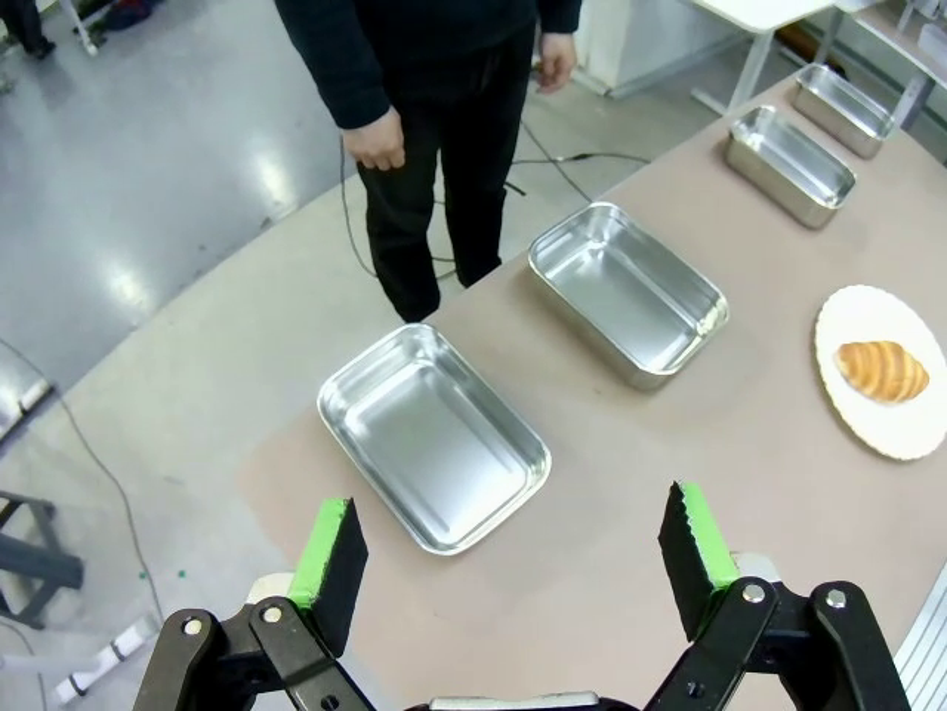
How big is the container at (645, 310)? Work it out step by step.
Real span ≈ 18.8 cm
Opposite edges: (561, 223), (693, 355)
Apparent span = √((693 − 561)² + (355 − 223)²) = 187 px
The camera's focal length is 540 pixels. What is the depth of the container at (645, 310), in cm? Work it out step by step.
Distance = focal length × real span / apparent span = 540 × 18.8 / 187 = 54.3 cm
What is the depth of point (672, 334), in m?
0.526
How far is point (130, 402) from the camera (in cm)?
147.1
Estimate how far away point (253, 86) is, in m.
2.162
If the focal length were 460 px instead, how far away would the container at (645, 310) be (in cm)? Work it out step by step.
Distance = focal length × real span / apparent span = 460 × 18.8 / 187 = 46.2 cm
